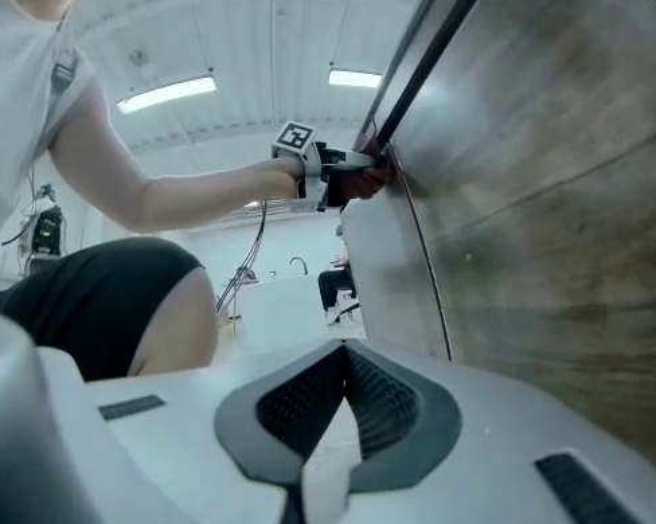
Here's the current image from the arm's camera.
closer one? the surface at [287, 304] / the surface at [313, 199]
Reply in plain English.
The surface at [313, 199].

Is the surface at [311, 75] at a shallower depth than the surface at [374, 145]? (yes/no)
No

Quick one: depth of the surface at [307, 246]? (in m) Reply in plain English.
The camera is 4.82 metres from the surface at [307, 246].

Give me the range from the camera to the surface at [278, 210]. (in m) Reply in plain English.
Around 5.02 metres.

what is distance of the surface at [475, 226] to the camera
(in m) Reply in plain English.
Estimated at 0.19 metres.

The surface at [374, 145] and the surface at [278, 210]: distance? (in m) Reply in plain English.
roughly 4.98 metres

